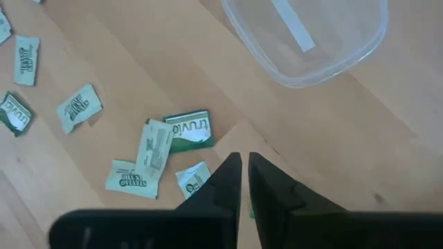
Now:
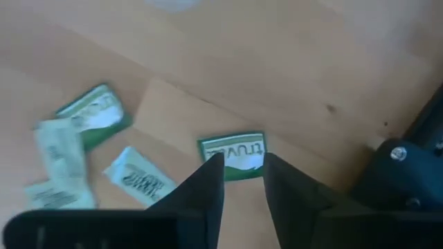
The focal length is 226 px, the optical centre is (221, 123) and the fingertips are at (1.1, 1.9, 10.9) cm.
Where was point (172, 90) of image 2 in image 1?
[253, 133]
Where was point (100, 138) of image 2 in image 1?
[184, 148]
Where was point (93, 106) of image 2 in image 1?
[192, 123]
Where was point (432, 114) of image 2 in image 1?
out of view
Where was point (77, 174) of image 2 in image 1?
[156, 167]
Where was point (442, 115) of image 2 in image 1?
out of view
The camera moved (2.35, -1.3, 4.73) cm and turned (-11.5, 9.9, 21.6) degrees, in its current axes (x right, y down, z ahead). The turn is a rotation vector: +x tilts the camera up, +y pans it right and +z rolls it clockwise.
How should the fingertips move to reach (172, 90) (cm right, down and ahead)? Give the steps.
Match in image 1: (253, 133)
Lens distortion: small
With the camera's turn undone = (253, 133) rotated by (11.5, -9.9, -21.6) degrees = (208, 83)
Parallax in x = 208 - 172 = 36 px
Pixels from centre = 208 - 221 = -13 px
Depth = (focal length × move right - pixels from centre × move ahead) / parallax = (226 × 2.35 - (-13) × 4.73) / 36 = (531.1 - (-61.49)) / 36 = 592.59 / 36 = 16.5 cm
Right of the camera = (x - centre x) × depth / focal length = (172 - 221) × 16.5 / 226 = -3.6 cm
Down from the camera = (y - centre y) × depth / focal length = (90 - 123) × 16.5 / 226 = -2.4 cm
From the fingertips = (right, down, depth) - fingertips = (-3.6, -2.4, 16.5) - (1.1, 1.9, 10.9) = (-4.7, -4.3, 5.6) cm
Is that point where the fingertips would close? no
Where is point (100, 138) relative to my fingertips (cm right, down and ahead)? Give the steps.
Match in image 1: (184, 148)
Lens distortion: small
With the camera's turn undone = (184, 148) rotated by (11.5, -9.9, -21.6) degrees = (147, 123)
Parallax in x = 147 - 100 = 47 px
Pixels from centre = 147 - 221 = -74 px
Depth = (focal length × move right - pixels from centre × move ahead) / parallax = (226 × 2.35 - (-74) × 4.73) / 47 = (531.1 - (-350.02)) / 47 = 881.12 / 47 = 18.7 cm
Right of the camera = (x - centre x) × depth / focal length = (100 - 221) × 18.7 / 226 = -10.0 cm
Down from the camera = (y - centre y) × depth / focal length = (138 - 123) × 18.7 / 226 = 1.2 cm
From the fingertips = (right, down, depth) - fingertips = (-10.0, 1.2, 18.7) - (1.1, 1.9, 10.9) = (-11.1, -0.7, 7.8) cm
Is that point where the fingertips would close? no
